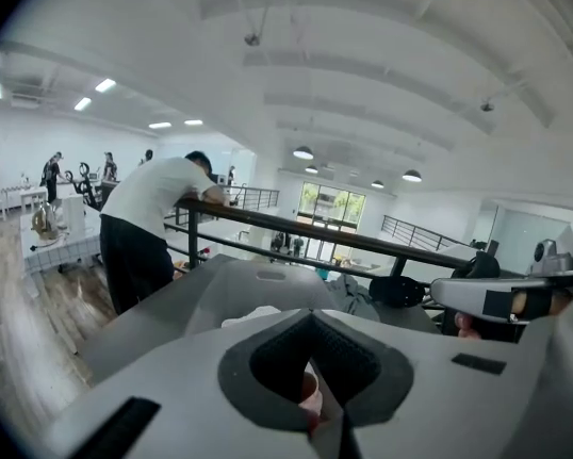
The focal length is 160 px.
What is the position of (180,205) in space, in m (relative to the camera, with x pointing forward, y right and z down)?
(1.000, -0.716, -0.164)

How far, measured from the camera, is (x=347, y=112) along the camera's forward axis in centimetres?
353.7

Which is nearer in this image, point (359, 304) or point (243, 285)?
point (243, 285)

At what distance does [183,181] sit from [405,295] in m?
1.343

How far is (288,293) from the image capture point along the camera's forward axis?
1.444 ft

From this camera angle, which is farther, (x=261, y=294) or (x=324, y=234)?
(x=324, y=234)

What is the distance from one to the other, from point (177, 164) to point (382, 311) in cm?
129.5

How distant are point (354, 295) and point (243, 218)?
726 millimetres

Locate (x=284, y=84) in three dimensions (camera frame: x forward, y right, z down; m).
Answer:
(3.083, -0.143, -3.447)

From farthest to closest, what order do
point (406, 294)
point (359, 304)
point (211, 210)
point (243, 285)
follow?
1. point (211, 210)
2. point (406, 294)
3. point (359, 304)
4. point (243, 285)

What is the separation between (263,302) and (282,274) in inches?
4.11

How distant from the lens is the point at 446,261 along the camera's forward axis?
0.697 metres

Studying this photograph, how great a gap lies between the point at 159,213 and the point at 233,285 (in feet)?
1.978

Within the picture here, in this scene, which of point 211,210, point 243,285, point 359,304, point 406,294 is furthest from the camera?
point 211,210

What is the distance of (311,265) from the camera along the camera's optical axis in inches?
38.64

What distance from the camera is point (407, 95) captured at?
2.111m

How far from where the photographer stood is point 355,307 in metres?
0.522

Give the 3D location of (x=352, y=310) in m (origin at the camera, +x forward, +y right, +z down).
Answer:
(0.504, 0.228, 0.292)

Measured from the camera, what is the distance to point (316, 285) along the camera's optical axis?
1.313ft

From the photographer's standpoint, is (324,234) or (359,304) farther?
(324,234)

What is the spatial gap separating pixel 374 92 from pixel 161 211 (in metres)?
4.137

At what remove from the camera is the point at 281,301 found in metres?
0.441

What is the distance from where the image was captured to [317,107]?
3.716 meters
